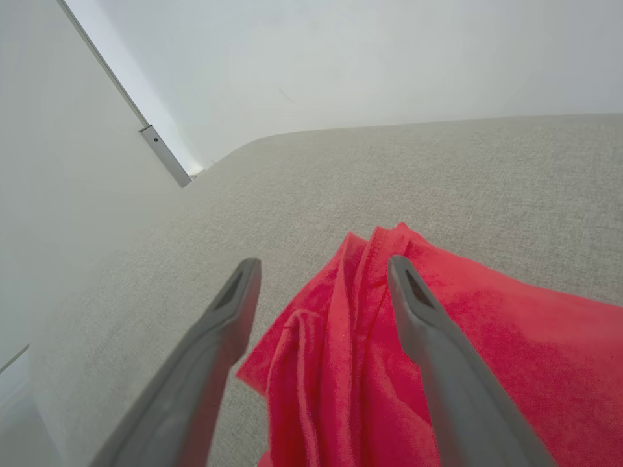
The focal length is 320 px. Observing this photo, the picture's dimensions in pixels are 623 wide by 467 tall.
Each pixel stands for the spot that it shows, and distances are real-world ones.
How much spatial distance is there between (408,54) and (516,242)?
1.442 ft

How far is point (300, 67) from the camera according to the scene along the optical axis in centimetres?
64.7

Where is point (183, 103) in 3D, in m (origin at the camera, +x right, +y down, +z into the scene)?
(-0.359, -0.366, 0.950)

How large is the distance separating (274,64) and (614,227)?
0.669 metres

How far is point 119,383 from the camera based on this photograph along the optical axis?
23.6 cm

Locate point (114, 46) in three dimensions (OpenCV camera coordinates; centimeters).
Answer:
(-53.9, -51.3, 93.2)

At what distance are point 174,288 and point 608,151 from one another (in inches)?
14.95

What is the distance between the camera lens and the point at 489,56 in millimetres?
444

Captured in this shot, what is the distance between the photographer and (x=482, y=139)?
1.000 feet

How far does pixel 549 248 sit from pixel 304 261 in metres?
0.165

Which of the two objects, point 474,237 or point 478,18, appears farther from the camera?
point 478,18

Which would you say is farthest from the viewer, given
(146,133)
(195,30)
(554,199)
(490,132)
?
(146,133)

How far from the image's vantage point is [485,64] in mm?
455

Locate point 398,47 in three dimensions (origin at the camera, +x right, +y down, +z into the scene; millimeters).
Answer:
(138, -295, 514)

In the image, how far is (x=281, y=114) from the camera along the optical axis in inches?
29.73

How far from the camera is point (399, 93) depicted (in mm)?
559

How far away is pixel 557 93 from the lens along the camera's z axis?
16.49 inches

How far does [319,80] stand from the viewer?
64.0 cm

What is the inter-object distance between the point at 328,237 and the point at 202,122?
0.822 meters

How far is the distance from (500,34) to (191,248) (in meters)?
0.486

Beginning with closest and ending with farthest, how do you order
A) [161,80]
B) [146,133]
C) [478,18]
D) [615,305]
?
[615,305] → [478,18] → [161,80] → [146,133]

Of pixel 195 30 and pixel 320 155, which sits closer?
pixel 320 155

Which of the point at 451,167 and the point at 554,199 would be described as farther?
the point at 451,167
